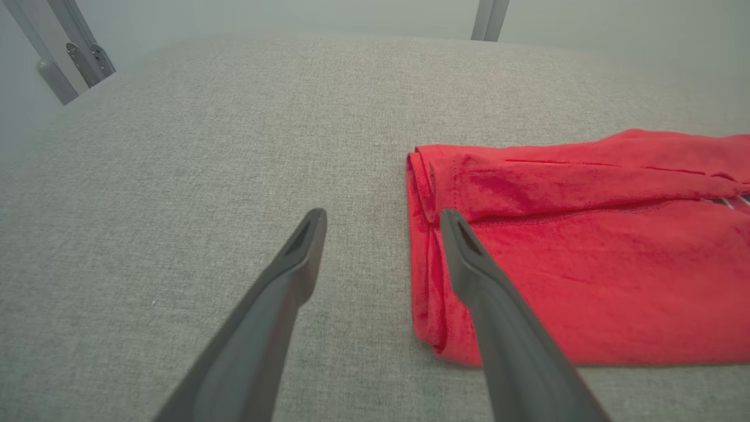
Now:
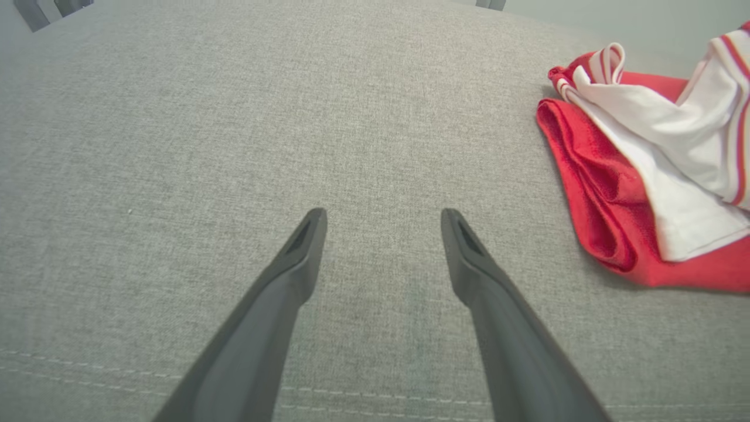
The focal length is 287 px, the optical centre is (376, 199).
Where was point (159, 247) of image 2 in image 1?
[184, 339]
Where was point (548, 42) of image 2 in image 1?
[549, 74]
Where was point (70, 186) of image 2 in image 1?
[99, 279]
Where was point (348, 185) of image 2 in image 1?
[362, 257]
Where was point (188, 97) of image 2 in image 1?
[204, 176]
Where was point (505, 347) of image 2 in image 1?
on the gripper
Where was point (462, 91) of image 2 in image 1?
[467, 141]
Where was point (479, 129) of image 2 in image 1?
hidden
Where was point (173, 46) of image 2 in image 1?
[187, 121]
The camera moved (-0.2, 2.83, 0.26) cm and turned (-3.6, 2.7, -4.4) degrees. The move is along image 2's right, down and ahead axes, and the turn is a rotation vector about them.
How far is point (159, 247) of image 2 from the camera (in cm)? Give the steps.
Same point in image 1: (184, 339)
Lens distortion: too large to triangulate
Estimated depth ≈ 12.7 cm
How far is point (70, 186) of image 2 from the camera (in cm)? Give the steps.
Same point in image 1: (99, 279)
Lens distortion: too large to triangulate
Estimated depth ≈ 13.6 cm
